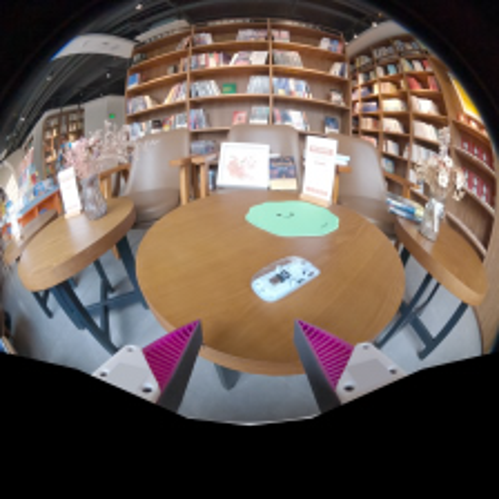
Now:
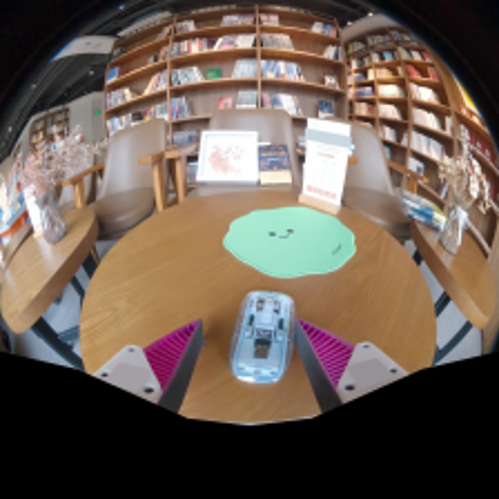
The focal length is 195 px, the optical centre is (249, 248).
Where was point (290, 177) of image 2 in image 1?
[295, 184]
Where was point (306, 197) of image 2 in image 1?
[305, 195]
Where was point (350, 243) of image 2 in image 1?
[335, 223]
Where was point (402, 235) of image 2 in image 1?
[389, 232]
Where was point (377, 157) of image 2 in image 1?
[373, 166]
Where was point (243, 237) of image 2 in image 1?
[259, 215]
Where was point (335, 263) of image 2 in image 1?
[322, 232]
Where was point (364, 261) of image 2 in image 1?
[344, 233]
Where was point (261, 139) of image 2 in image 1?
[272, 151]
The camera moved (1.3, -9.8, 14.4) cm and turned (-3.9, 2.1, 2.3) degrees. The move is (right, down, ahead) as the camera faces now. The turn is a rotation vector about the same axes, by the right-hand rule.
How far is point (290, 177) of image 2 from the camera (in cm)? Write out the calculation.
Same point in image 1: (295, 184)
Lens distortion: too large to triangulate
Estimated depth ≈ 89.1 cm
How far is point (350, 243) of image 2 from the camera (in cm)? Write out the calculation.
Same point in image 1: (335, 223)
Lens distortion: too large to triangulate
Estimated depth ≈ 33.4 cm
